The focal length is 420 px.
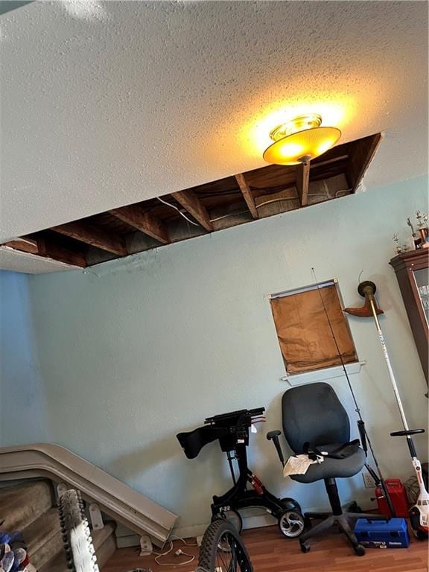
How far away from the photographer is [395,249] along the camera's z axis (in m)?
3.36

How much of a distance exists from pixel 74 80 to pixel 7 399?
3.41 metres

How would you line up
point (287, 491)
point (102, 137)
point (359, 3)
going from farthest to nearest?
1. point (287, 491)
2. point (102, 137)
3. point (359, 3)

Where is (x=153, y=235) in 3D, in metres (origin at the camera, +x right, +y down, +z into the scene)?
(-0.50, -0.41, 3.39)

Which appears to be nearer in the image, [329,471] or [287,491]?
[329,471]

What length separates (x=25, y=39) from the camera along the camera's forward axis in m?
1.18

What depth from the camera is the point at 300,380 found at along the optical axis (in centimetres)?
344

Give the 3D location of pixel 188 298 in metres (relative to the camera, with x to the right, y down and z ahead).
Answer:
(-0.23, 0.11, 3.70)

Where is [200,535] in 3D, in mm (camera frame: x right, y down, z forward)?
(-113, 2050, 3438)

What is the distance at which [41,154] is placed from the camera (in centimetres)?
178

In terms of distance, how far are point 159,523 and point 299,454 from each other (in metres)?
1.27

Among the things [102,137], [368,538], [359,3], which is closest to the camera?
[359,3]

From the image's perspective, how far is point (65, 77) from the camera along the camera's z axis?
137 cm

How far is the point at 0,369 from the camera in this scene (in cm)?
394

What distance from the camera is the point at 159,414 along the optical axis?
12.0 ft

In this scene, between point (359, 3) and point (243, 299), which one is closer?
point (359, 3)

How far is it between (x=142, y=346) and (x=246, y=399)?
1029 millimetres

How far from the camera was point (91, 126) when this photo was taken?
1.67 metres

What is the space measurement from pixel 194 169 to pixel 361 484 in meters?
2.70

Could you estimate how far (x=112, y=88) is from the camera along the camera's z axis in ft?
4.83

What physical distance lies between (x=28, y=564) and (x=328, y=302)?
2706 mm

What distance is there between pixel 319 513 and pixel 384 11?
3.17 m

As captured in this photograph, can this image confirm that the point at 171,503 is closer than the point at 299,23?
No
